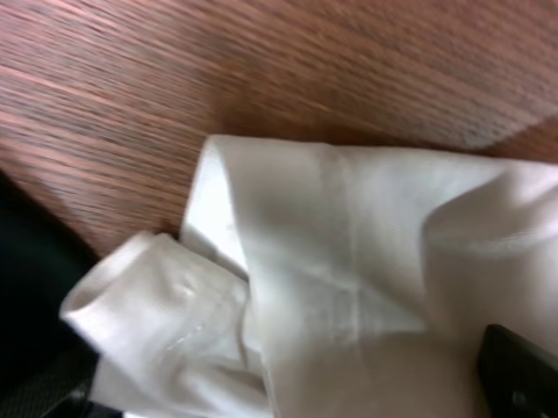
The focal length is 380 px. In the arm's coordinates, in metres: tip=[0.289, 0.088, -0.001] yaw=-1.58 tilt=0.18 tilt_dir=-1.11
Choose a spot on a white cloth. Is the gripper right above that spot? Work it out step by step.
White cloth: at (399, 247)
Going straight down, the gripper lands at: (296, 342)
Offset right in the image ≈ 0.025 m
Offset up in the image ≈ 0.024 m
Image right, in the arm's axes = (cos(yaw), sin(yaw)) = (cos(-1.58), sin(-1.58)) = (-0.009, -1.000)
Image up, in the arm's axes = (-sin(yaw), cos(yaw)) = (1.000, -0.009)
Move = offset right × image right + offset up × image up = 0.025 × (-0.009, -1.000) + 0.024 × (1.000, -0.009) = (0.024, -0.025) m
Goal = tip + move = (0.289, 0.088) + (0.024, -0.025) = (0.313, 0.063) m
Length of the move = √(0.024² + (-0.025)²) = 0.035 m
Lined up (within 0.02 m)? 0.035 ≥ 0.02, so no
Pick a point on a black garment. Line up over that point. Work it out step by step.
Black garment: at (9, 259)
Going straight down, the gripper lands at: (296, 342)
Offset right in the image ≈ -0.062 m
Offset up in the image ≈ 0.025 m
Image right, in the arm's axes = (cos(yaw), sin(yaw)) = (cos(-1.58), sin(-1.58)) = (-0.009, -1.000)
Image up, in the arm's axes = (-sin(yaw), cos(yaw)) = (1.000, -0.009)
Move = offset right × image right + offset up × image up = -0.062 × (-0.009, -1.000) + 0.025 × (1.000, -0.009) = (0.026, 0.062) m
Goal = tip + move = (0.289, 0.088) + (0.026, 0.062) = (0.315, 0.150) m
Length of the move = √(0.026² + 0.062²) = 0.067 m
Lined up before the move (within 0.02 m)? 0.067 ≥ 0.02, so no
